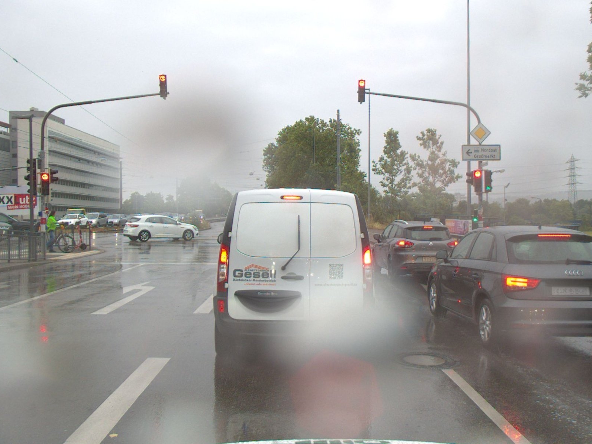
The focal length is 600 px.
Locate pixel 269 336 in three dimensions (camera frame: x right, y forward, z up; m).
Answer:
(-0.26, 6.05, -1.10)

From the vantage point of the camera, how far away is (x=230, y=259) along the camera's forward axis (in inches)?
242

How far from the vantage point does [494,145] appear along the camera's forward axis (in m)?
23.4

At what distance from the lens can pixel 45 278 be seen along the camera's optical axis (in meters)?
23.3

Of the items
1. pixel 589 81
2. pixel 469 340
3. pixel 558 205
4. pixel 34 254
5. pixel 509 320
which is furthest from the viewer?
pixel 558 205

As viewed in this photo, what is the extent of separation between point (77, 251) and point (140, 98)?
6669mm

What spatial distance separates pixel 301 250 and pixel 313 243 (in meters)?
0.15

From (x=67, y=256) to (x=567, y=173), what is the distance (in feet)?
62.5

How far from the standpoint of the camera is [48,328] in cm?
2314

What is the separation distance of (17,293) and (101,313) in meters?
10.6

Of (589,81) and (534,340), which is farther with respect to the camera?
(589,81)

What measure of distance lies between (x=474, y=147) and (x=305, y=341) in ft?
62.5

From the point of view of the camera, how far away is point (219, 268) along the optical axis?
6161 millimetres

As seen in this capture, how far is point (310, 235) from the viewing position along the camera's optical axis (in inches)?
242

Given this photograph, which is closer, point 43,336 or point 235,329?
point 235,329

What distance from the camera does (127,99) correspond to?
920 inches

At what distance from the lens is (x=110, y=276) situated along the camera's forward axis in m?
15.0

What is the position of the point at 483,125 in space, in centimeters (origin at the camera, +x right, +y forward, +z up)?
(741, 2342, 365)

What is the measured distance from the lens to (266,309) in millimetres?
6127

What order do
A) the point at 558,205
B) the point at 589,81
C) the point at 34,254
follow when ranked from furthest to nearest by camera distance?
1. the point at 558,205
2. the point at 34,254
3. the point at 589,81

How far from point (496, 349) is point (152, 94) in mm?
19160

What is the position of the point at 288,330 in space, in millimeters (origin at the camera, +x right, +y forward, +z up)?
(-79, 6088, -1048)

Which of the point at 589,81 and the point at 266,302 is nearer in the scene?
the point at 266,302
